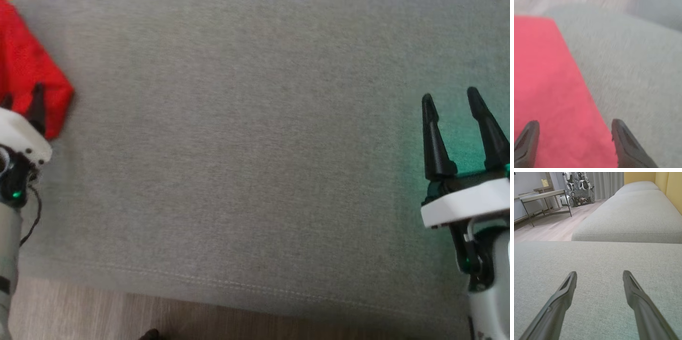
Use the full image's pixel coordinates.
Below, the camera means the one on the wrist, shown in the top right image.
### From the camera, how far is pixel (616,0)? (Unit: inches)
Looks like 44.3 inches.

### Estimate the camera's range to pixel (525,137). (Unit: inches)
The camera is 3.3 inches from pixel (525,137).

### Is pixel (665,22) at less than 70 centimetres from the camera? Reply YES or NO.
YES

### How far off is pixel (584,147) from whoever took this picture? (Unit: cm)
Depth: 12.4 centimetres.

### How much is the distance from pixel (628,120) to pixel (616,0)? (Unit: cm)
Straight line: 107.3 centimetres.

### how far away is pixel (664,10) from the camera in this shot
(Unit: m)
0.503 metres or so.

